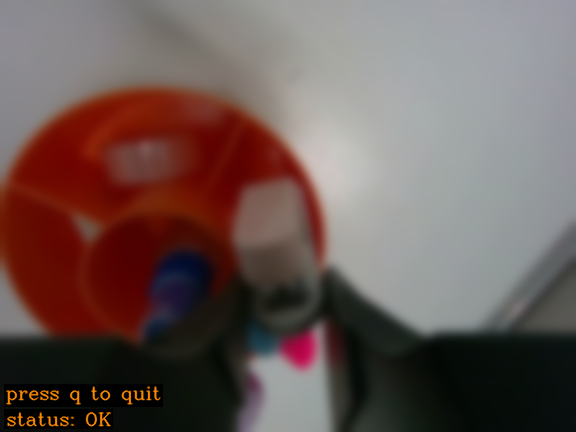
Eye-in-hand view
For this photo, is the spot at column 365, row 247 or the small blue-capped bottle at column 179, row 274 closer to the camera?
small blue-capped bottle at column 179, row 274

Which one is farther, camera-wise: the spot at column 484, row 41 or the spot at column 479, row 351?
spot at column 484, row 41

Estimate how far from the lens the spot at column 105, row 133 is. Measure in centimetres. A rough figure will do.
20

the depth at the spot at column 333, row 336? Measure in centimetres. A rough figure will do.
10

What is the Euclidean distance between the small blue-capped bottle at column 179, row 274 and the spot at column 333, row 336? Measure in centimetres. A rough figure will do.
6

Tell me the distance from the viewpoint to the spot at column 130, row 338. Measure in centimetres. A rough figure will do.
15

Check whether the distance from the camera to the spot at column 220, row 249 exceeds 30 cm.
No.

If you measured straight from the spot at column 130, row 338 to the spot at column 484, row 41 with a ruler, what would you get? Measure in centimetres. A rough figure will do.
28

